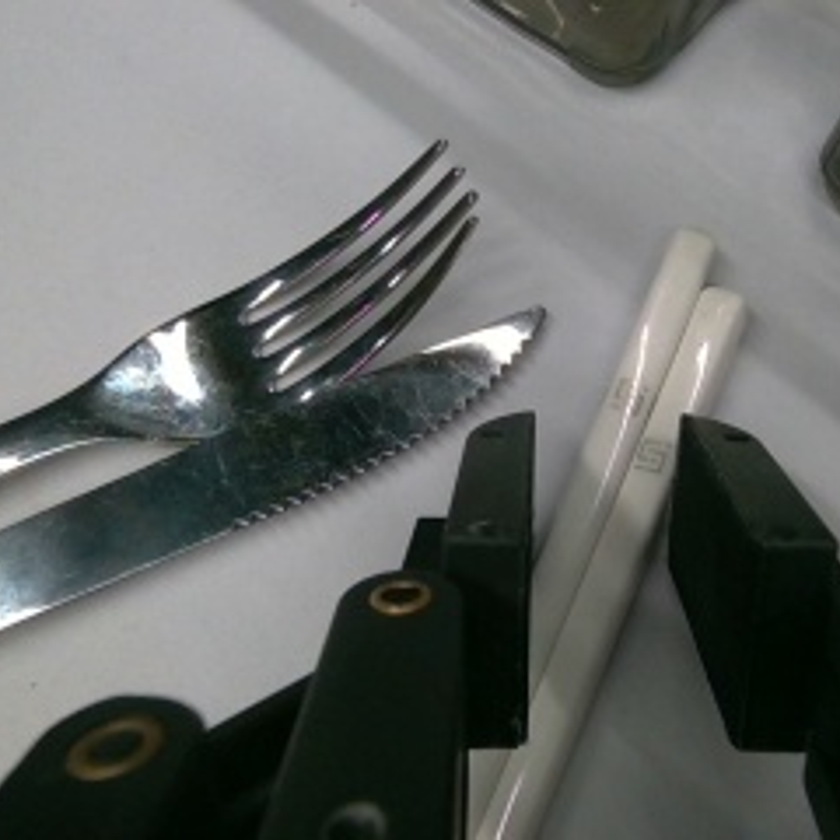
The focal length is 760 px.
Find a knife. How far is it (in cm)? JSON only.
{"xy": [302, 446], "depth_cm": 11.1}
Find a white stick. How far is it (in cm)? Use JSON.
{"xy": [519, 799], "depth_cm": 9.8}
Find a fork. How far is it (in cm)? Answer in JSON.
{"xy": [278, 341], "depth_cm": 11.7}
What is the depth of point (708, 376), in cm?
11.8
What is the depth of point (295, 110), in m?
0.136
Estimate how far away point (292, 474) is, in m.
0.109
